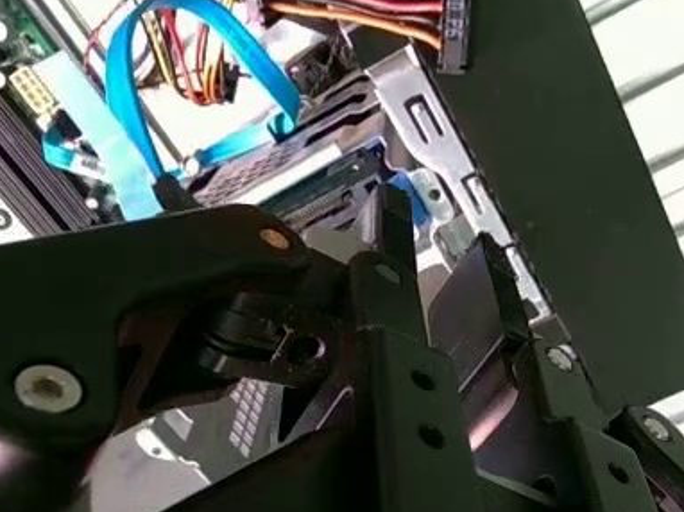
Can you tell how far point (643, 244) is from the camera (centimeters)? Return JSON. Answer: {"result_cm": 18}
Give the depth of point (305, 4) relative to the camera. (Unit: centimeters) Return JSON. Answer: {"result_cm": 16}
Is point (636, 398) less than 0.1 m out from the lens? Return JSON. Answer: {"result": false}
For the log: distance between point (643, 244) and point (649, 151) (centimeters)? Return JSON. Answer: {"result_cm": 19}
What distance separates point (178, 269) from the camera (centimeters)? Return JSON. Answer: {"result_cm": 10}
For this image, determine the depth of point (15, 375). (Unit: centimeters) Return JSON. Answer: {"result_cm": 7}
